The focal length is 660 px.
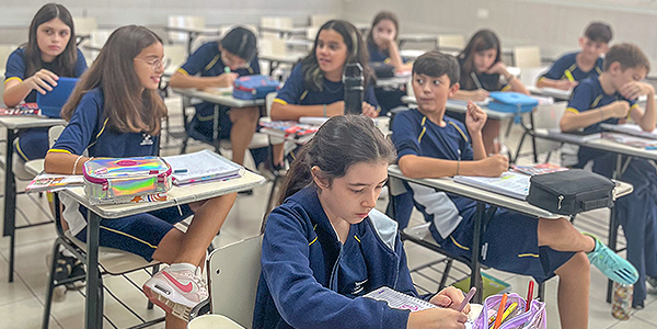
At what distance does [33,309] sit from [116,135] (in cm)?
81

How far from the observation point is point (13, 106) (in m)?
2.93

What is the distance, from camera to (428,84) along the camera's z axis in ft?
8.04

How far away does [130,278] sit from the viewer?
2.79m

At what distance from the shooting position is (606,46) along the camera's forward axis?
4.61 m

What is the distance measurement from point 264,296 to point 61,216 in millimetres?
1077

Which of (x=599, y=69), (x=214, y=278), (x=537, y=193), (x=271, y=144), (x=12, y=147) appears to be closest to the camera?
(x=214, y=278)

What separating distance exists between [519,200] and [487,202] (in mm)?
98

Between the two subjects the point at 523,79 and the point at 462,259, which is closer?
the point at 462,259

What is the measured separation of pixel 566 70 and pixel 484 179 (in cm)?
288

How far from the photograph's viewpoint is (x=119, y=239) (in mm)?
2049

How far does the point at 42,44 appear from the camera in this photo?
3035 mm

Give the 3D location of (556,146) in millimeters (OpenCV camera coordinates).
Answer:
(1257, -99, 3615)

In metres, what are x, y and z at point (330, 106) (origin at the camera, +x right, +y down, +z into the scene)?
(0.01, -0.28, 3.25)

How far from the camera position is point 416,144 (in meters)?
2.35

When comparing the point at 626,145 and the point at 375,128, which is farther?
the point at 626,145

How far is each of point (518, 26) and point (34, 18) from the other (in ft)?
17.7

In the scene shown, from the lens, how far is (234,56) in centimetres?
386

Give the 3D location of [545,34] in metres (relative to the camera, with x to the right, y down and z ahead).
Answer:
(2.27, -1.36, 6.87)

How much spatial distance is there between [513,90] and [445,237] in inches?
86.2

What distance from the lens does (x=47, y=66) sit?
311cm

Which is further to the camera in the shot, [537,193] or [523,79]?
[523,79]

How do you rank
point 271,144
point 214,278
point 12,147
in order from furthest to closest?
point 271,144 > point 12,147 > point 214,278
